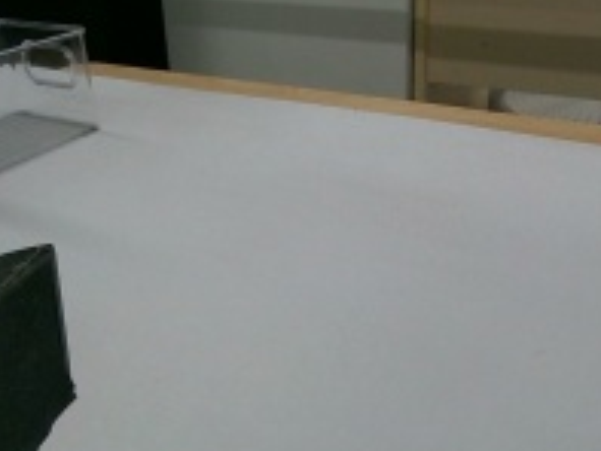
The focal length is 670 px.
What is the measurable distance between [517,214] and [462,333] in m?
0.11

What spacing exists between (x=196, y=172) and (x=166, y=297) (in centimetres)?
13.6

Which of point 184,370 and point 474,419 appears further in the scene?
point 184,370

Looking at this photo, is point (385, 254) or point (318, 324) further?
point (385, 254)

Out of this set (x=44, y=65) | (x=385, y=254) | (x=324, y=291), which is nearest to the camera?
(x=324, y=291)

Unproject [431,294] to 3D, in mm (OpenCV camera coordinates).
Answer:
(56, 29, 284)

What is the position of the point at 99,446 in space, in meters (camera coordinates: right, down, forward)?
(-0.066, 0.073, 0.220)

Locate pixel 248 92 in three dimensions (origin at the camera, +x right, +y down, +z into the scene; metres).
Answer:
(-0.049, -0.126, 0.632)

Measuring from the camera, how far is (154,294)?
298mm

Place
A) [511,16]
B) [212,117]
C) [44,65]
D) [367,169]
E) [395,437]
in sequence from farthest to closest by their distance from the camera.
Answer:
[511,16]
[212,117]
[44,65]
[367,169]
[395,437]

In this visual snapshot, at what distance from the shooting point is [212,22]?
1.79m

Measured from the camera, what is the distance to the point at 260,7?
5.567ft

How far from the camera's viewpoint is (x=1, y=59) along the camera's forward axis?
1.365ft

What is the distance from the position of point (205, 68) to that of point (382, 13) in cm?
56.3

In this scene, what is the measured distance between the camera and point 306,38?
5.460ft

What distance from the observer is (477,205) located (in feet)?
1.16

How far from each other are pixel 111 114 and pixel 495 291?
35.7 cm

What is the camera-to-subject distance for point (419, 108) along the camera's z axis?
0.57m

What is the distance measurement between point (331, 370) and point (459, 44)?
139.8 cm

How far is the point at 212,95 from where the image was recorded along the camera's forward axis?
552mm

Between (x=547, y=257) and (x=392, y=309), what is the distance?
3.28 inches

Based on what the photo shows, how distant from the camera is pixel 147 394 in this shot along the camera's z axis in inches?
9.43

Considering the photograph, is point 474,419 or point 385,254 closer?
point 474,419
